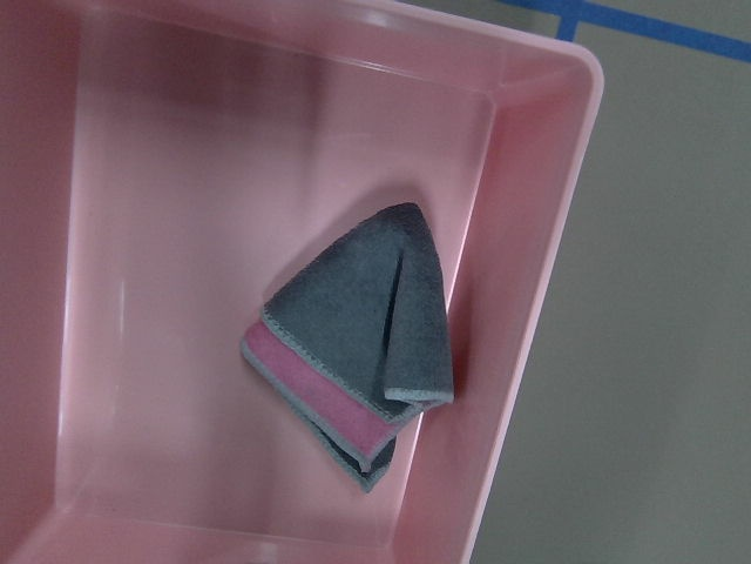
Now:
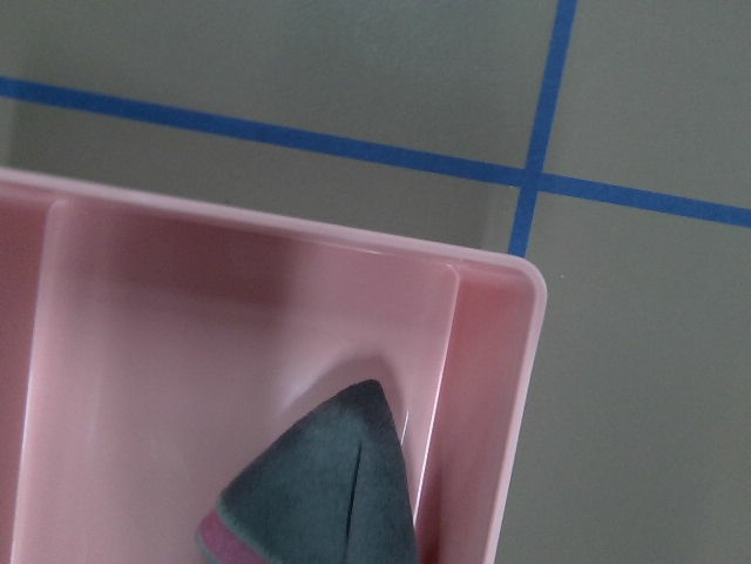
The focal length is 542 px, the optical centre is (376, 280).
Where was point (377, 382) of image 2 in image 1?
[414, 204]
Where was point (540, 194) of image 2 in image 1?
[580, 24]
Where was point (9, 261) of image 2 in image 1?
[48, 61]
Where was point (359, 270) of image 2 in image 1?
[397, 95]
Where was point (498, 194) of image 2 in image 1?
[538, 21]
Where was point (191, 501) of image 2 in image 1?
[229, 319]
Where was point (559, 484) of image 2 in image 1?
[572, 315]
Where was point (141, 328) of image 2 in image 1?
[179, 145]
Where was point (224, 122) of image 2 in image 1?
out of view
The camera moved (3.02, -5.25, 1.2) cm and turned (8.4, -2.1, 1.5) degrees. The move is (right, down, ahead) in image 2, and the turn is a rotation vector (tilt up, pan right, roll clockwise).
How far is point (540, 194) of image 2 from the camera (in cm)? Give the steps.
Same point in image 1: (580, 24)
Lens distortion: small
Without the rotation = (580, 24) rotated by (-8.4, 2.1, -1.5) degrees = (585, 108)
Shift in y = 108 - 194 = -86 px
Pixels from centre = 108 - 280 = -172 px
Depth = (focal length * move down - pixels from centre * move ahead) / shift = (542 * (-5.25) - (-172) * 1.2) / (-86) = (-2845.5 - (-206.4)) / (-86) = -2639.1 / (-86) = 30.7 cm
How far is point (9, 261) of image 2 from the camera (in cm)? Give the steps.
Same point in image 1: (48, 61)
Lens distortion: small
Without the rotation = (48, 61) rotated by (-8.4, 2.1, -1.5) degrees = (84, 160)
Shift in y = 160 - 261 = -101 px
Pixels from centre = 160 - 280 = -120 px
Depth = (focal length * move down - pixels from centre * move ahead) / shift = (542 * (-5.25) - (-120) * 1.2) / (-101) = (-2845.5 - (-144)) / (-101) = -2701.5 / (-101) = 26.7 cm
